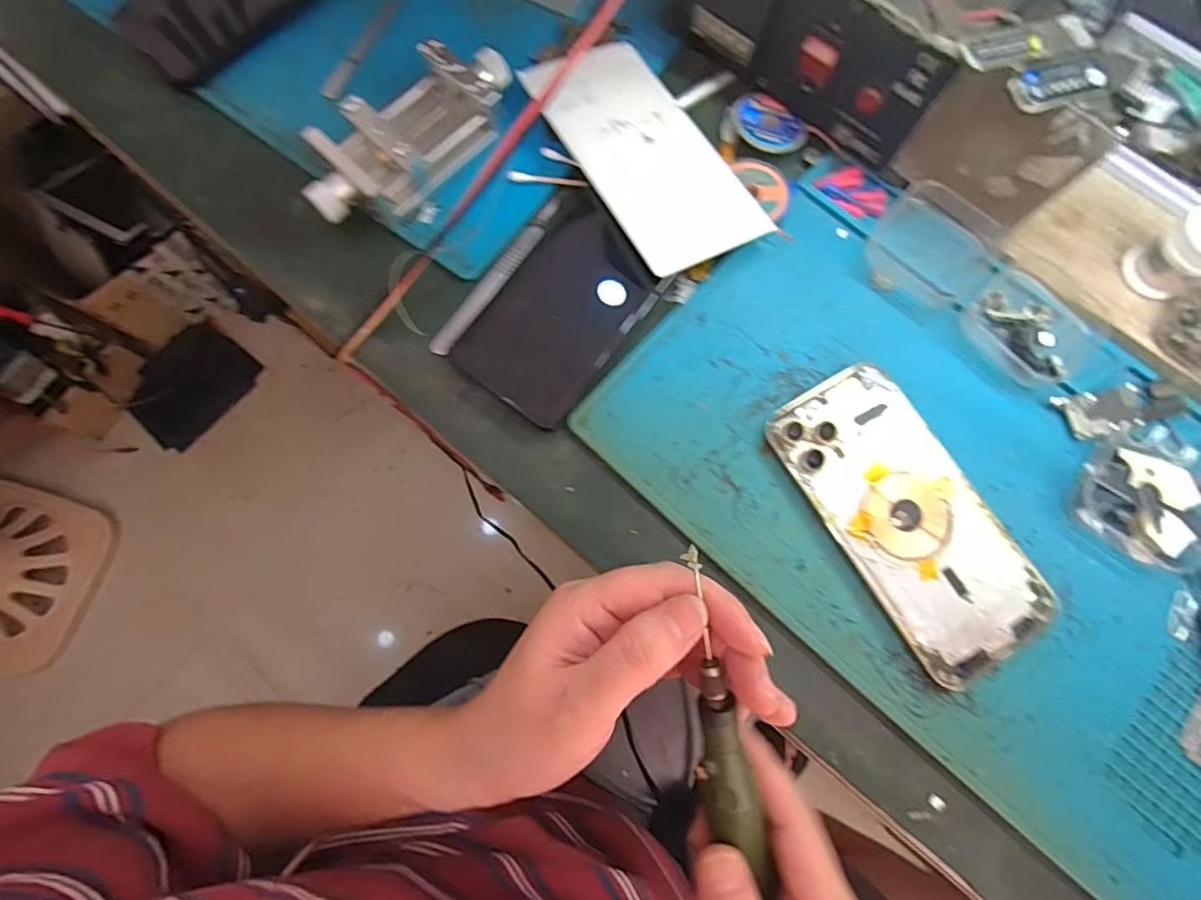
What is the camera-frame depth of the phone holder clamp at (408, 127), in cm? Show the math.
Opposite edges: (314, 207), (505, 58)
Actual size across the line of sight ≈ 14.0 cm
Size in pixels = √((505 - 314)² + (207 - 58)²) = 242 px
Focal length ≈ 560 px
Depth = focal length · actual size / size in pixels = 560 · 14.0 / 242 = 32.4 cm
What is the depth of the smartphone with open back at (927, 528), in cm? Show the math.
Opposite edges: (808, 390), (1007, 656)
Actual size across the line of sight ≈ 17.5 cm
Size in pixels = √((1007 - 808)² + (656 - 390)²) = 332 px
Depth = focal length · actual size / size in pixels = 560 · 17.5 / 332 = 29.5 cm
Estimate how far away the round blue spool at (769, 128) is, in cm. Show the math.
Opposite edges: (735, 101), (797, 151)
Actual size across the line of sight ≈ 4.9 cm
Size in pixels = √((797 - 735)² + (151 - 101)²) = 80 px
Depth = focal length · actual size / size in pixels = 560 · 4.9 / 80 = 34.3 cm
